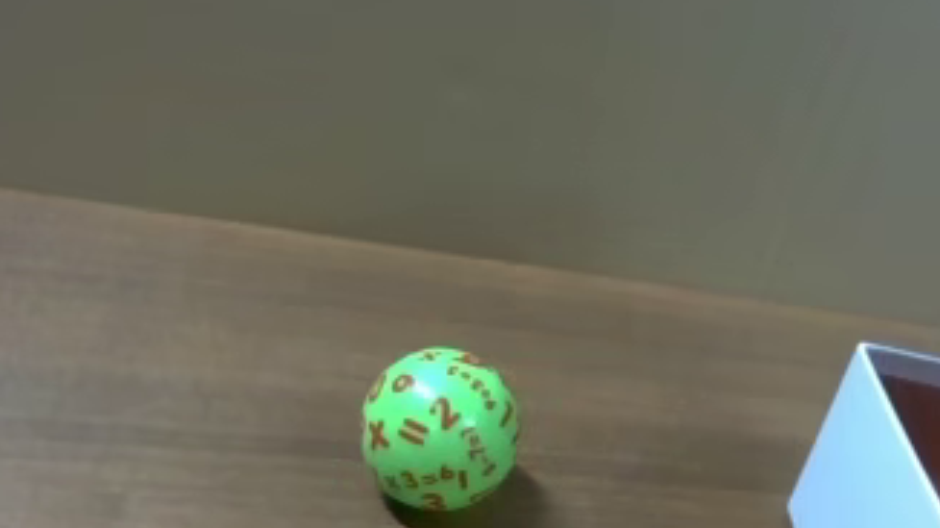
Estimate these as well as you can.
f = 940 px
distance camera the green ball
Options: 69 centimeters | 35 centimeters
35 centimeters
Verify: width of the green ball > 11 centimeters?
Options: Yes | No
No
